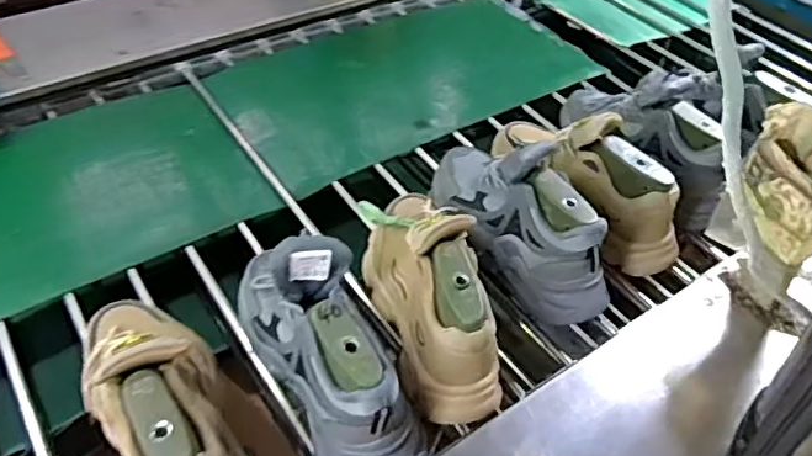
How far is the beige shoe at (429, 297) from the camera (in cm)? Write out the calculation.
Opposite edges: (404, 194), (456, 431)
True size across the line of sight ≈ 26.1 cm
Size in pixels = √((456 - 404)² + (431 - 194)²) = 243 px
Focal length ≈ 690 px
Depth = focal length × true size / size in pixels = 690 × 26.1 / 243 = 74.1 cm
